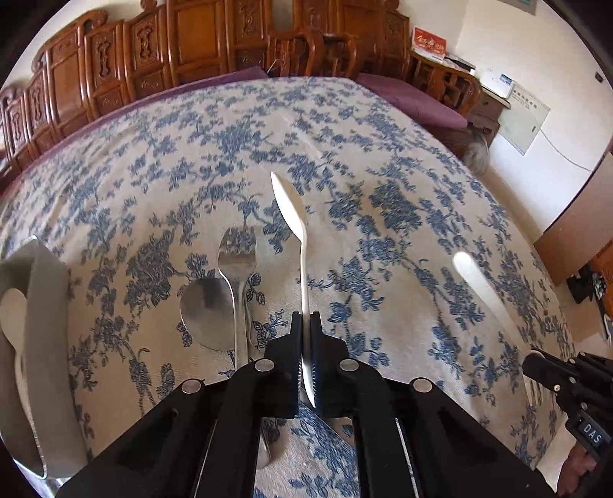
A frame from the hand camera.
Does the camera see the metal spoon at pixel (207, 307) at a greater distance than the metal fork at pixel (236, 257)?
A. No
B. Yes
A
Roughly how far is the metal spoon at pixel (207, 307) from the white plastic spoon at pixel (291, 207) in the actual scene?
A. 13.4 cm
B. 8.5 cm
B
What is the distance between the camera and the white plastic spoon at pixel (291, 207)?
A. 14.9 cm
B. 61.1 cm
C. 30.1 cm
A
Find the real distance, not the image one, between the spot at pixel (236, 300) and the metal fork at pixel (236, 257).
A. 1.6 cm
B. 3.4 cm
B
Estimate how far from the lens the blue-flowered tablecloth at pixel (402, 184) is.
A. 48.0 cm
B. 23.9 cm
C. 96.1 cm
B
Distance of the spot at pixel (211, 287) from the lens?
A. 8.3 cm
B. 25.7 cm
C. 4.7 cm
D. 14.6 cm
D
